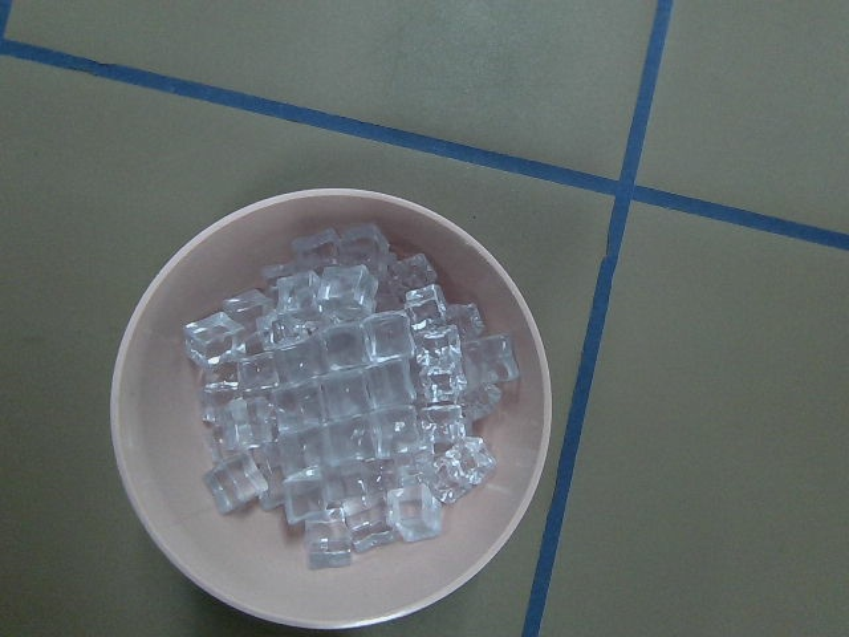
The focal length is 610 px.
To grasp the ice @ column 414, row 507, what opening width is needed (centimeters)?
Close to 2.8 centimeters.
